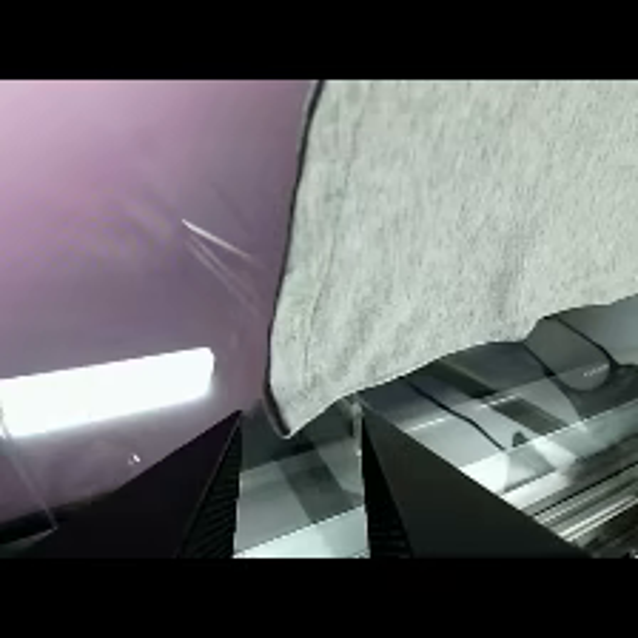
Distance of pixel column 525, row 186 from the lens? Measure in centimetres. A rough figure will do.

23

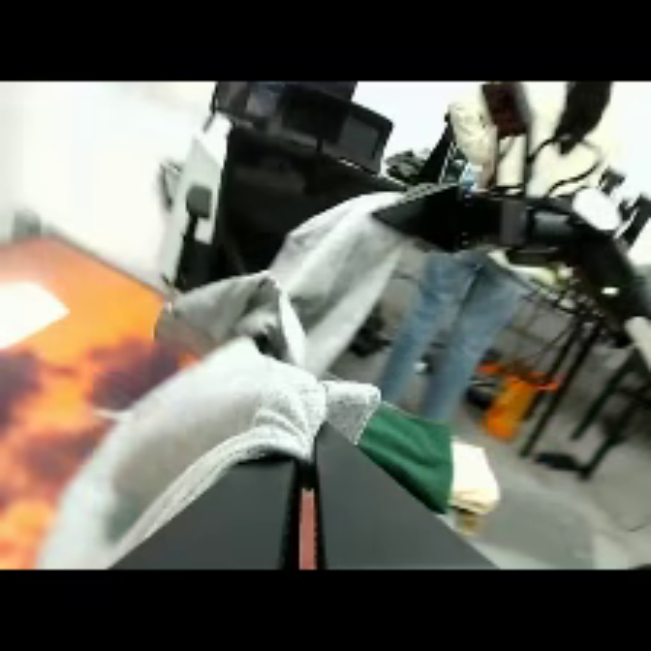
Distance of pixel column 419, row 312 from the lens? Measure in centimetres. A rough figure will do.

249

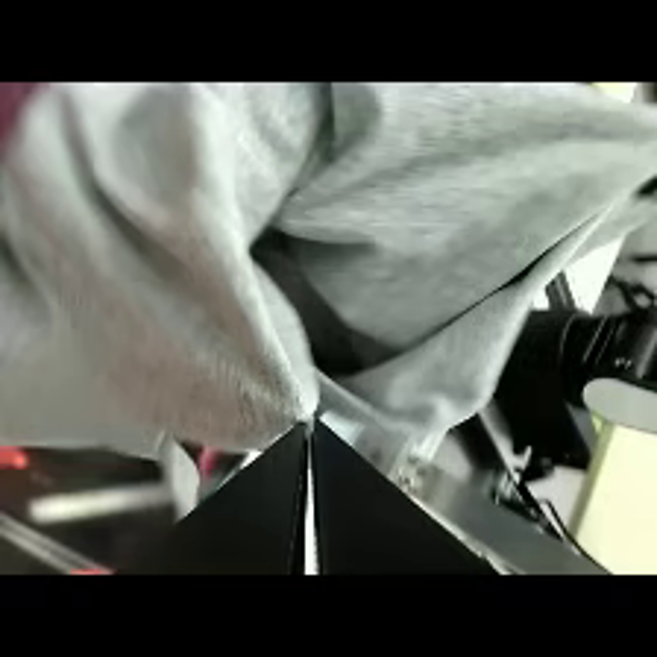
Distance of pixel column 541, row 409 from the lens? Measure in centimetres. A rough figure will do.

64

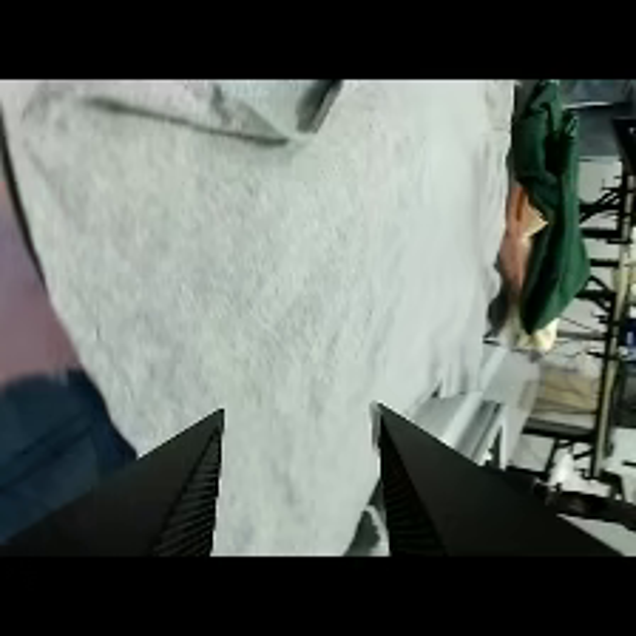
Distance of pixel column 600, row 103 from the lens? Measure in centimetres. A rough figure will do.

210

